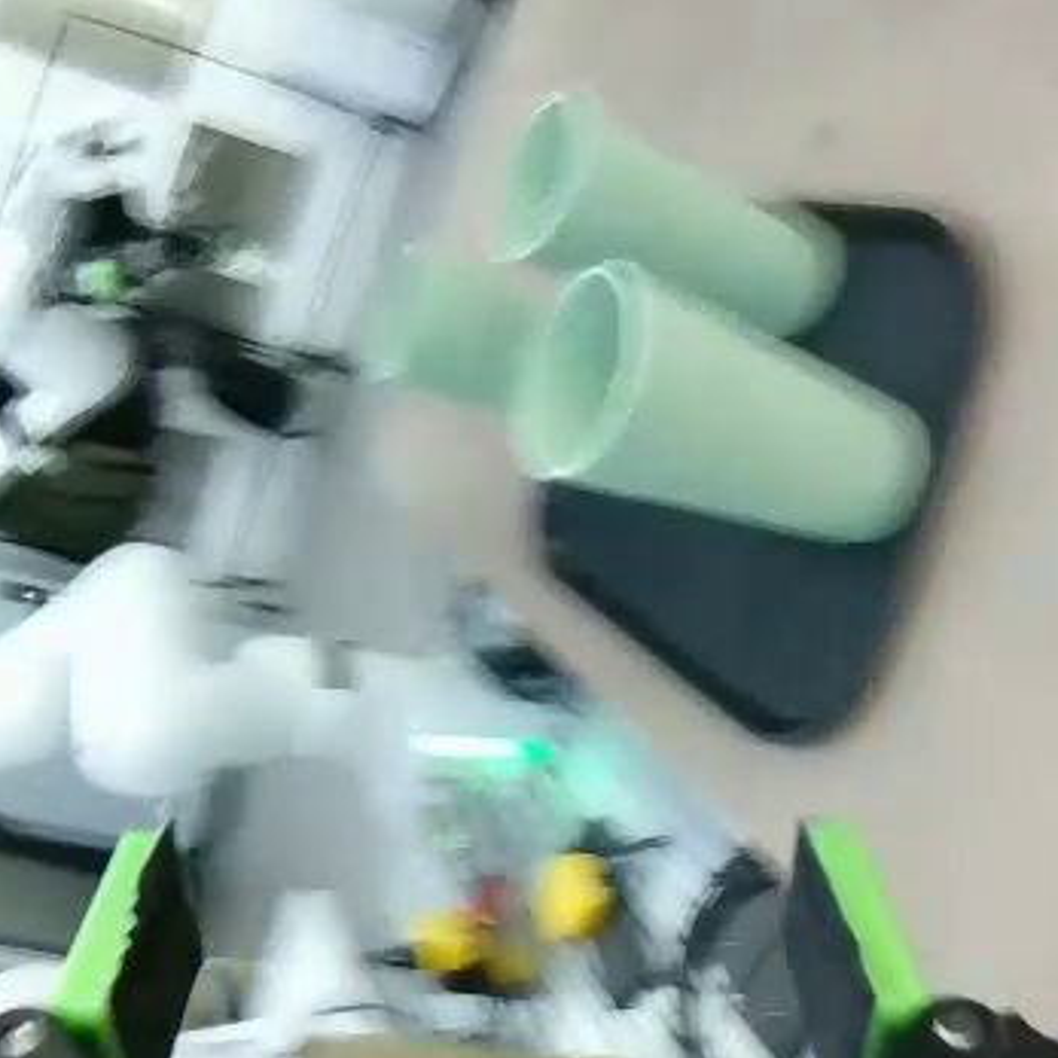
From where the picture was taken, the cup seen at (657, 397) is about 39.4 cm away.
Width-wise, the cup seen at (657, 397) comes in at 7.6 cm.
